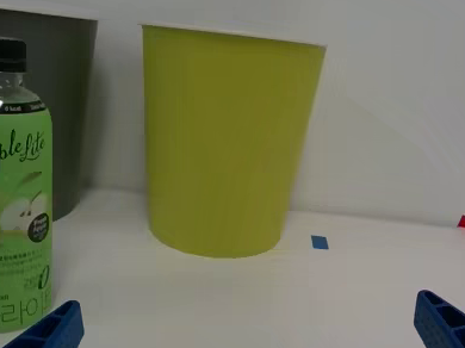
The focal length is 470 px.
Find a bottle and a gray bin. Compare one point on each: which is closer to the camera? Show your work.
Bottle: pixel (7, 137), depth: about 29.7 cm
Gray bin: pixel (60, 60), depth: about 46.7 cm
Compare the depths: 29.7 < 46.7
Answer: bottle
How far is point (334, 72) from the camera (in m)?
0.60
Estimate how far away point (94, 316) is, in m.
0.37
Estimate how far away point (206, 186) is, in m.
0.47
